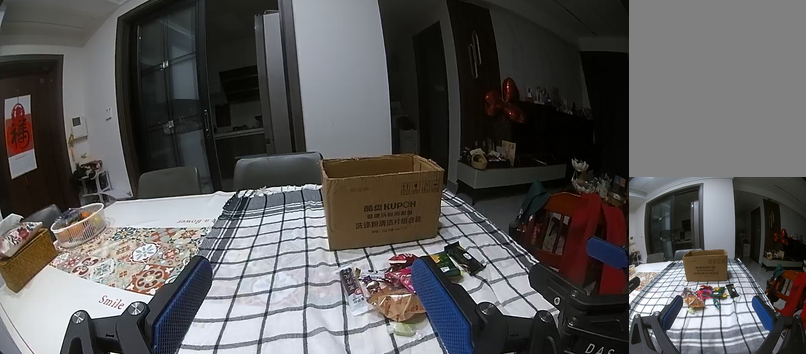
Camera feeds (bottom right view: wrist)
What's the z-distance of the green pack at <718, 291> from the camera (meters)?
Approximately 0.340 metres.
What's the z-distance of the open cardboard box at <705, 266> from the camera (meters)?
Approximately 0.430 metres.
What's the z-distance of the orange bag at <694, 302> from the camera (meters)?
Approximately 0.272 metres.
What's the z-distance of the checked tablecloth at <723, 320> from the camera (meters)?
Approximately 0.233 metres.
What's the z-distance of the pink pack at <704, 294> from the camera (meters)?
Approximately 0.334 metres.
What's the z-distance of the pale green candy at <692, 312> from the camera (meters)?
Approximately 0.255 metres.
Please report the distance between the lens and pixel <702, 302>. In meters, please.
Approximately 0.297 metres.
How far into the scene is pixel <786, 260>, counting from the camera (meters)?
Approximately 2.022 metres.
